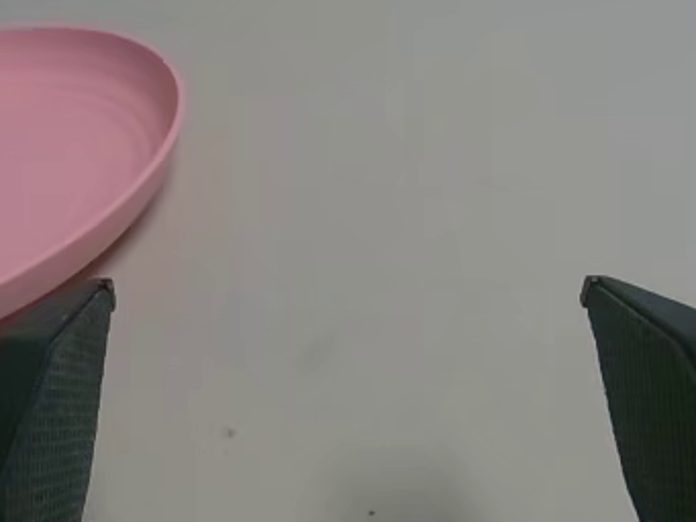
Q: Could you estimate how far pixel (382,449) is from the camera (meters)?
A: 0.189
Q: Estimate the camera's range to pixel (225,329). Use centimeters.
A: 22.0
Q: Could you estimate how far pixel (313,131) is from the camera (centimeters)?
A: 29.3
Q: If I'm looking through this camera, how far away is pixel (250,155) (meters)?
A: 0.283
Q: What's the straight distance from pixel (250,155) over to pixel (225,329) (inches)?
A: 3.3
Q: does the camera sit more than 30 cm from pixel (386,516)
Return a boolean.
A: False
